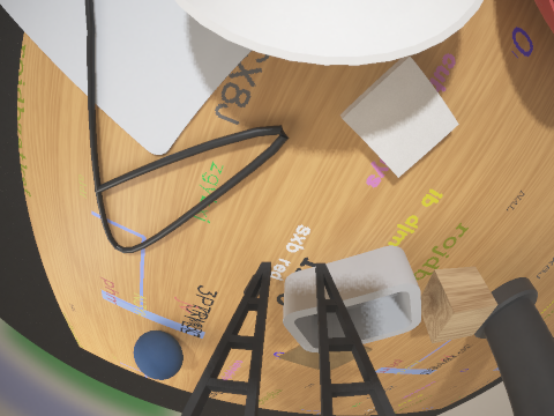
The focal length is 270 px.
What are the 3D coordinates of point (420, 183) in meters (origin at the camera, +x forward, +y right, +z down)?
(0.145, 0.087, -0.015)

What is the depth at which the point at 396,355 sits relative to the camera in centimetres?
27.0

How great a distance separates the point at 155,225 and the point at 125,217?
2.6 centimetres

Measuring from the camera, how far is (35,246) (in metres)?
1.158

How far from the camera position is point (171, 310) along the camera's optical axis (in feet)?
0.773

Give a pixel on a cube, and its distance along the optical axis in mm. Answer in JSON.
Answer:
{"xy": [455, 303], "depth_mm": 154}

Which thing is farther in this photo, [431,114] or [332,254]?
[332,254]

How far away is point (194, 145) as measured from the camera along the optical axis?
5.62 inches

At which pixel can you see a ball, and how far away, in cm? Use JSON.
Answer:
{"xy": [158, 355], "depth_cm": 22.2}

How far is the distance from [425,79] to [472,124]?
1.85 inches

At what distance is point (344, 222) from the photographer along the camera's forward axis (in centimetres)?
16.4

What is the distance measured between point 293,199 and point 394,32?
0.346 feet

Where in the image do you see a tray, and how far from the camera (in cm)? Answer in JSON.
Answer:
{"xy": [357, 288], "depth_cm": 15.6}

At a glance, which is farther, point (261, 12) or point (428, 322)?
point (428, 322)

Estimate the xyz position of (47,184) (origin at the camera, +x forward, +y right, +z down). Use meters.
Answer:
(0.165, -0.193, -0.019)

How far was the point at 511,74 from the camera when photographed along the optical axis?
0.098 metres

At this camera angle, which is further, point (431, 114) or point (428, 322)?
point (428, 322)

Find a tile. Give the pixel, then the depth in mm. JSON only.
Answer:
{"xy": [401, 116], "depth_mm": 117}

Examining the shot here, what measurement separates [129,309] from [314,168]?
246 mm

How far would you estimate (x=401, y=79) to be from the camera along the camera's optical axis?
10.7 cm

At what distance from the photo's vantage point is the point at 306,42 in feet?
0.275
